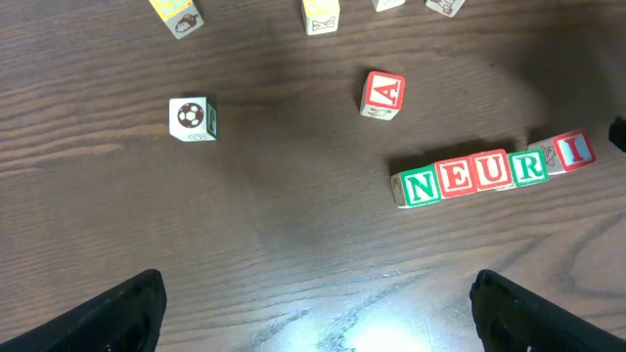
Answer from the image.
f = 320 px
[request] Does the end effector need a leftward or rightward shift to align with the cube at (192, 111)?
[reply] Left.
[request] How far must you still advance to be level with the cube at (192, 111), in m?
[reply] 0.180 m.
